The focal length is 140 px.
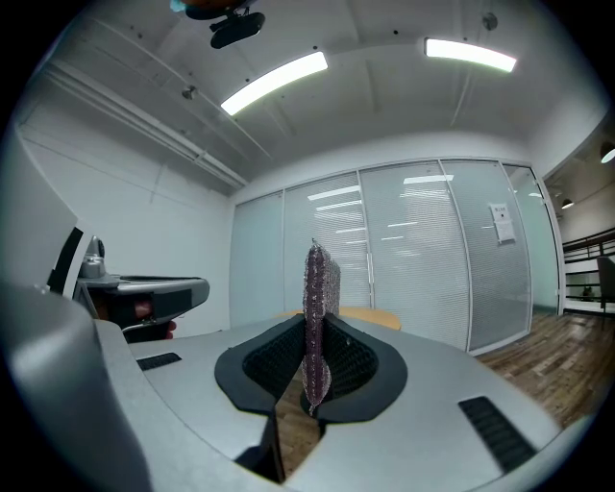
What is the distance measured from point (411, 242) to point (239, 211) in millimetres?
2528

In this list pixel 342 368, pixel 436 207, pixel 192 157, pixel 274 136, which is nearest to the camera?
pixel 342 368

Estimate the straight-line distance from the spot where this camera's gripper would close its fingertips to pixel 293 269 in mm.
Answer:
1663

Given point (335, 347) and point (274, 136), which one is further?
point (274, 136)

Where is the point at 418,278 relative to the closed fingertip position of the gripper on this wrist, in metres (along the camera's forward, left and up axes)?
(1.105, -1.023, -0.264)

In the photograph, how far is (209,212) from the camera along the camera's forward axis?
6.753 ft

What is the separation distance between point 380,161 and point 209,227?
2626 millimetres

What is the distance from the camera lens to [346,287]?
4.836ft

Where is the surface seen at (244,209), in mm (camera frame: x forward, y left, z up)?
(2253, 1163, 600)

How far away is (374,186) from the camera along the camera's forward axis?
1521 mm

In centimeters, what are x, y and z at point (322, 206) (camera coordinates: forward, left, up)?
(172.8, -10.4, 48.4)

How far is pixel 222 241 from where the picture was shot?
217.8 centimetres

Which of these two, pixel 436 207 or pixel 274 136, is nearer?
pixel 436 207

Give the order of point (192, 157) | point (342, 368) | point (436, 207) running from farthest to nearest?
1. point (192, 157)
2. point (436, 207)
3. point (342, 368)

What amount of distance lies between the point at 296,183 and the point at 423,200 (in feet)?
5.199

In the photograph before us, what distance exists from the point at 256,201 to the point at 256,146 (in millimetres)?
1214

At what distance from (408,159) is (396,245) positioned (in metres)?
1.067

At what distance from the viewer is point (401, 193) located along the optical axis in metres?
1.396

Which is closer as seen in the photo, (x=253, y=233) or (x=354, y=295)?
(x=354, y=295)

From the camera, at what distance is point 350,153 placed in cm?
169.1

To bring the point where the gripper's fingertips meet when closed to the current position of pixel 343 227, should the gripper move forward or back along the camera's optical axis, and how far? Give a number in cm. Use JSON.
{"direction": "forward", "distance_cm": 148.2}

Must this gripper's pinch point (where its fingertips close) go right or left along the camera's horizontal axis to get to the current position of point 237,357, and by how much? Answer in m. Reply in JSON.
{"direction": "left", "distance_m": 0.027}

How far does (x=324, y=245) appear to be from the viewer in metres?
1.639

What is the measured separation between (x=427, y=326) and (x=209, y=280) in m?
2.812

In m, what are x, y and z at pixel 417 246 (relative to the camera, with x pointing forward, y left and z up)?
(1.262, -1.031, -0.008)

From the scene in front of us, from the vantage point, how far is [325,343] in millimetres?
94

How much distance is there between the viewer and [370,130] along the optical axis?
5.357 ft
